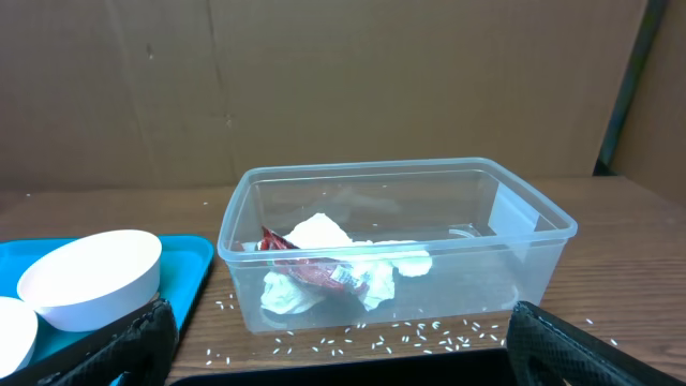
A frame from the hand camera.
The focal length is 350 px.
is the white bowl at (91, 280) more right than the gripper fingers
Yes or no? no
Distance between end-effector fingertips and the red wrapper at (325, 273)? around 20 cm
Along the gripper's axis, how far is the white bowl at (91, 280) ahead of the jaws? around 22 cm
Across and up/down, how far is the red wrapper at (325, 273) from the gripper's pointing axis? 1 cm left, then 12 cm down
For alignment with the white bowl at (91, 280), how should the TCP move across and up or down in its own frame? 26 cm left, then 16 cm down
